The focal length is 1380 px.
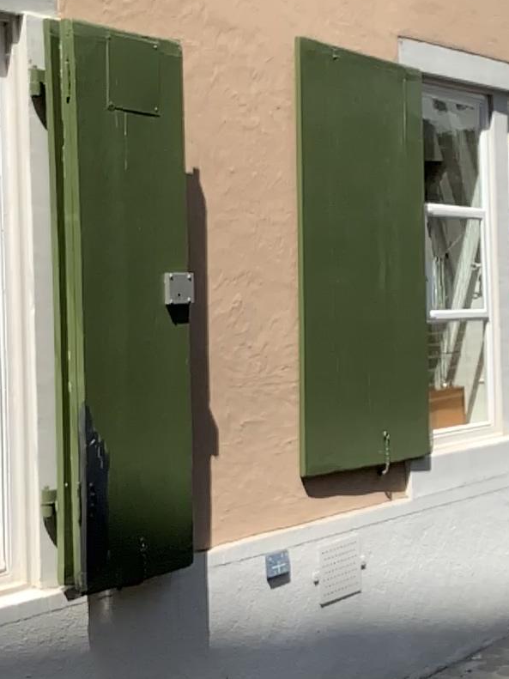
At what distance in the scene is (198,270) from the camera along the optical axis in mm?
4204

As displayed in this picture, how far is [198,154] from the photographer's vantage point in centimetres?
422

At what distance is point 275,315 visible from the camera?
4530 millimetres

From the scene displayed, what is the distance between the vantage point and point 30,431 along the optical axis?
3.74 metres

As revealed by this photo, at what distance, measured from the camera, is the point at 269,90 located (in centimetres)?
451

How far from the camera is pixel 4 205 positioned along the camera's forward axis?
371cm

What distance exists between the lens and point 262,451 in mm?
4485
